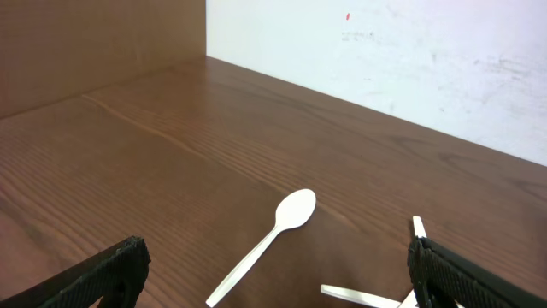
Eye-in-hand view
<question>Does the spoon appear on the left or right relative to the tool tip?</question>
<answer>Right</answer>
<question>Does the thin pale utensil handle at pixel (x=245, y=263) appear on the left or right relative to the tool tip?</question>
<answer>Left</answer>
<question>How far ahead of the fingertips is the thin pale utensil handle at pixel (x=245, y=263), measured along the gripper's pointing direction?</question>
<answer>Roughly 125 millimeters</answer>
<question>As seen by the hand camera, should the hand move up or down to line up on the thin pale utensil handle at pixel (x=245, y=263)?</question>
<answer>Down</answer>
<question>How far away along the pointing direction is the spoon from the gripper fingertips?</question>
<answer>Roughly 195 millimeters</answer>
